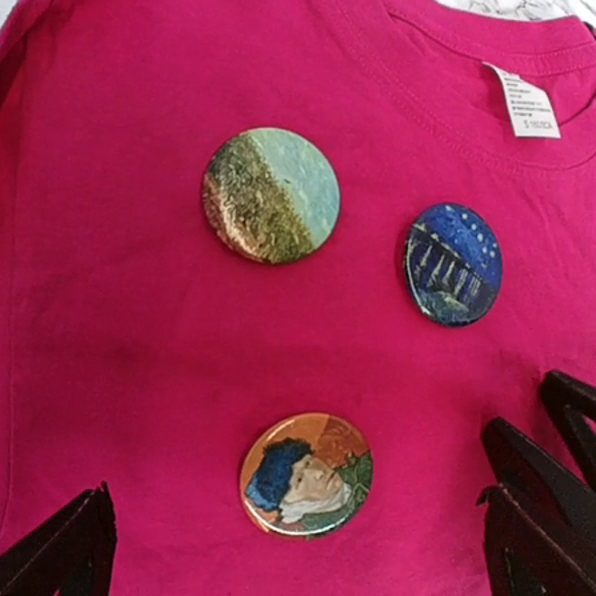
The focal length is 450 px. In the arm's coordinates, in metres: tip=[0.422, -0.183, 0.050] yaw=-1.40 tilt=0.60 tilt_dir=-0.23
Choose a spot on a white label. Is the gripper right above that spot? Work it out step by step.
White label: pixel (530, 108)
Where the gripper would land: (268, 475)
Offset right in the picture ≈ 0.110 m
Offset up in the picture ≈ 0.133 m
Picture right, in the arm's axes = (cos(yaw), sin(yaw)) = (cos(-1.40), sin(-1.40)) = (0.170, -0.985)
Picture up, in the arm's axes = (-sin(yaw), cos(yaw)) = (0.985, 0.170)
Move = offset right × picture right + offset up × picture up = 0.110 × (0.170, -0.985) + 0.133 × (0.985, 0.170) = (0.150, -0.086) m
Goal = tip + move = (0.422, -0.183) + (0.150, -0.086) = (0.572, -0.269) m
Distance to move = √(0.150² + (-0.086)²) = 0.173 m
Lined up (within 0.02 m)? 0.173 ≥ 0.02, so no
